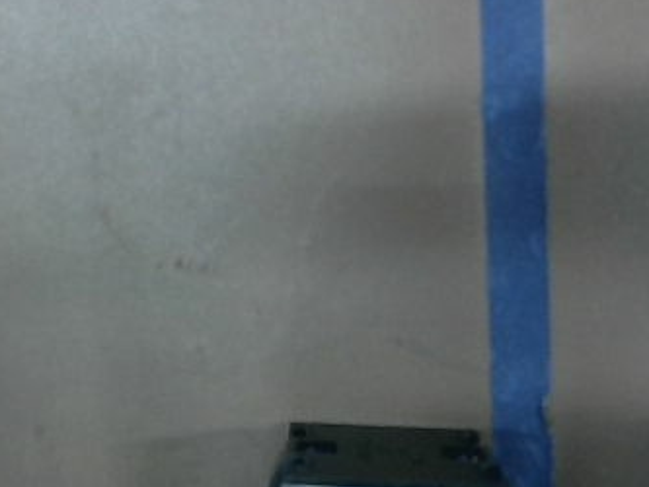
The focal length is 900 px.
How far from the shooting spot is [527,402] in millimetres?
156

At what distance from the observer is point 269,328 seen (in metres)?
0.154

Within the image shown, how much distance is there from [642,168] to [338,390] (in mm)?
62

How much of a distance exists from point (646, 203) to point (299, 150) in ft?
0.189

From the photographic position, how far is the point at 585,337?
155mm

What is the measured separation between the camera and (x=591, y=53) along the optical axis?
149 mm

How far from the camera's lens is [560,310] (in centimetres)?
15.5

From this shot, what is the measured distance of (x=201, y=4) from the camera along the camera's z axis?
0.483 ft

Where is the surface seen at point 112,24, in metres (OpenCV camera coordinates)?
(-0.035, -0.036, 0.147)

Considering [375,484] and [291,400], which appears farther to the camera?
[291,400]

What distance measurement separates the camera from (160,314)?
0.503 ft

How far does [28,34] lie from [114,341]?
0.053m

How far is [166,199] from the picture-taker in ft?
0.495

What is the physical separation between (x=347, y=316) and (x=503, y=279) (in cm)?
2.7

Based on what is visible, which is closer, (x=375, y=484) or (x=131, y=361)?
(x=375, y=484)

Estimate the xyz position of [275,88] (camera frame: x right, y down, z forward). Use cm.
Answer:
(-0.8, -2.5, 14.9)

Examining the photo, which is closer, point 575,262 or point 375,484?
point 375,484

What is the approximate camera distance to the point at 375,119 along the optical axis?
15.0 cm

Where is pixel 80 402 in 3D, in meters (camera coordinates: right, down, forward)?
(-0.043, 0.028, 0.155)

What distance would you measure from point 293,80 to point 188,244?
1.27 inches

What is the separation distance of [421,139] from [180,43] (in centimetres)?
4.3
